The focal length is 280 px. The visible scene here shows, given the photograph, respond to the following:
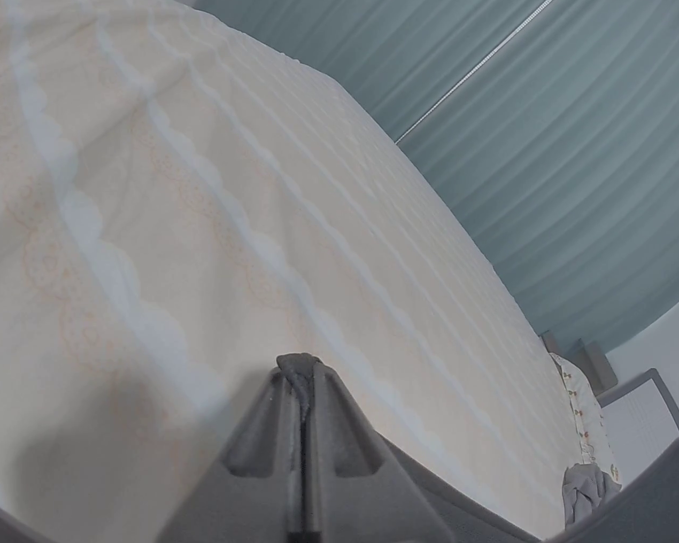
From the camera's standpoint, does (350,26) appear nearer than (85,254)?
No

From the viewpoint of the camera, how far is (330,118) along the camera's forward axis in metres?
0.45

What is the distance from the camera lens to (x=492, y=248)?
1294mm

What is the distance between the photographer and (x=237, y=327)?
0.368ft

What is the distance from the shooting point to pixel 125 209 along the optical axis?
0.09 m

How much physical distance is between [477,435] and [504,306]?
1.942ft

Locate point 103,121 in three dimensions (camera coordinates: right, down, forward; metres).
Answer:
(-0.121, -0.074, 0.097)

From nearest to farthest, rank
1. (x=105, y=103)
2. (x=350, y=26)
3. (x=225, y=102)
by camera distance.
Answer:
(x=105, y=103)
(x=225, y=102)
(x=350, y=26)

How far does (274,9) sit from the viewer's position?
107.5 centimetres

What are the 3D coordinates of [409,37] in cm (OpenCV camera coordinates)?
(36.1, -104.1, 98.5)

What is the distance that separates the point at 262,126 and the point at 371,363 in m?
0.22

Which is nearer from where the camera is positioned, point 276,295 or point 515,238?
point 276,295

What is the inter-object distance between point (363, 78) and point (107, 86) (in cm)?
133.6

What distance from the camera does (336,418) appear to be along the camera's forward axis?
0.232 ft

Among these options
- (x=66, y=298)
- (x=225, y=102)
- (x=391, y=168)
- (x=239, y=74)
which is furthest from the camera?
(x=391, y=168)

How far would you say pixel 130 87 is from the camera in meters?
0.12

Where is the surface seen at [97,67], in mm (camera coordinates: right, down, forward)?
(-153, -126, 104)

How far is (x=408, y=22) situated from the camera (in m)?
0.95

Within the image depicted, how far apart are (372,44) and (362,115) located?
62.6 centimetres

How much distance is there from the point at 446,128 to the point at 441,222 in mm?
752

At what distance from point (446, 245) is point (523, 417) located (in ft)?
1.07

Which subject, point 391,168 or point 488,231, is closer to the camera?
point 391,168

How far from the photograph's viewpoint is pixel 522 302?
135.3 cm
